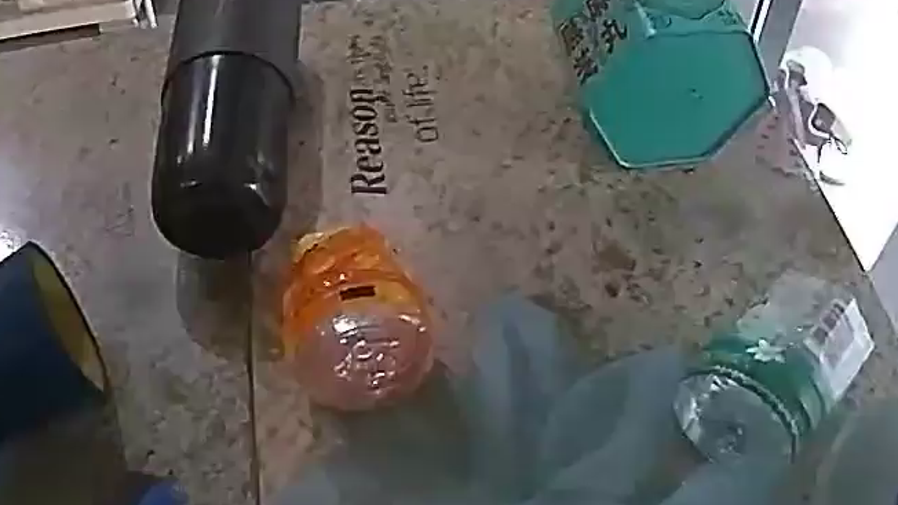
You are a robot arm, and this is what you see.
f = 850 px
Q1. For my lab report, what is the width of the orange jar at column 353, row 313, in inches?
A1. about 2.5 inches

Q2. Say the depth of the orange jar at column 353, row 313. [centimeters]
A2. about 32.7 centimeters

